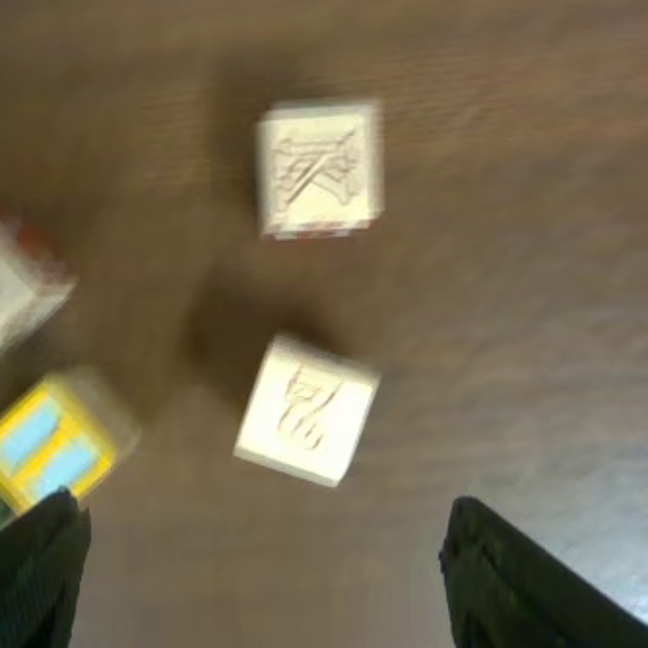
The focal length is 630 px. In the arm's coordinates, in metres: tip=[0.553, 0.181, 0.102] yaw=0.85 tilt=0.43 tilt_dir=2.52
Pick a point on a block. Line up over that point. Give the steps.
Block: pixel (315, 388)
Going straight down, the gripper lands at: (273, 427)
Error right in the picture ≈ 0.011 m
Error up in the picture ≈ 0.011 m
Picture right, in the arm's axes = (cos(yaw), sin(yaw)) = (cos(0.85), sin(0.85)) = (0.660, 0.751)
Picture up, in the arm's axes = (-sin(yaw), cos(yaw)) = (-0.751, 0.660)
Move = error right * picture right + error up * picture up = 0.011 * (0.660, 0.751) + 0.011 * (-0.751, 0.660) = (-0.001, 0.016) m
New position = tip + move = (0.553, 0.181) + (-0.001, 0.016) = (0.552, 0.197) m
Length of the move = sqrt((-0.001)^2 + 0.016^2) = 0.016 m
Lined up before the move (within 0.02 m)? 0.016 < 0.02, so yes
